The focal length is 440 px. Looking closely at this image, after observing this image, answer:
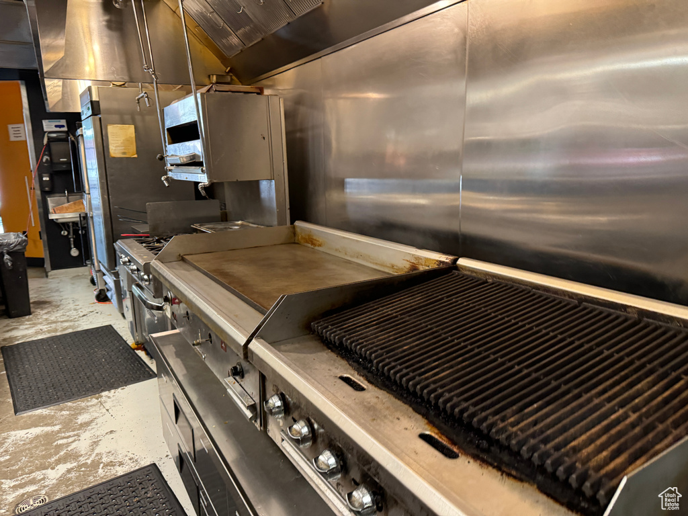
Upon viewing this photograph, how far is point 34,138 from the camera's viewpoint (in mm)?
5977

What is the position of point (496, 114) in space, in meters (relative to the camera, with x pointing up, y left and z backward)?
(0.52, -0.56, -1.61)

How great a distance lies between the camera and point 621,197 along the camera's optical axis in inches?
50.5

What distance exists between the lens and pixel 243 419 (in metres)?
1.55

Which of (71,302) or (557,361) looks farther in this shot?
(71,302)

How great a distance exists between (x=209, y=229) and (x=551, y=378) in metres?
2.52

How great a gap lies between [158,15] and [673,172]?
3870mm

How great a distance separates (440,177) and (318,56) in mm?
1245

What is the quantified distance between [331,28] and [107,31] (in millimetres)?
2342

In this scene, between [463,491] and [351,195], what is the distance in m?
1.96

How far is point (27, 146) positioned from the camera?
19.8 ft

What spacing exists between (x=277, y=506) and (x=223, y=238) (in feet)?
4.99

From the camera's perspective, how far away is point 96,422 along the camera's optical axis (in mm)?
2688

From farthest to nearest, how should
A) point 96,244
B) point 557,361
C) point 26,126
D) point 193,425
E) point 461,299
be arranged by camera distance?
point 26,126 → point 96,244 → point 193,425 → point 461,299 → point 557,361

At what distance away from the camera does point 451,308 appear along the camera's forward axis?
128 centimetres

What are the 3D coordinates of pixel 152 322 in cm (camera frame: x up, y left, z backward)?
(-45, 132, -304)

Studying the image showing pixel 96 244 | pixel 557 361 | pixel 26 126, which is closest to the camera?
pixel 557 361

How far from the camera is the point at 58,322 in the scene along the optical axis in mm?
4371

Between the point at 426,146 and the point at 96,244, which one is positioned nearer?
the point at 426,146

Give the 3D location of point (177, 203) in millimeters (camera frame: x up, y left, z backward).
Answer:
(398, 1210, -3215)

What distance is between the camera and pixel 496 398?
2.72 ft

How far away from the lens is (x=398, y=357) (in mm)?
1027
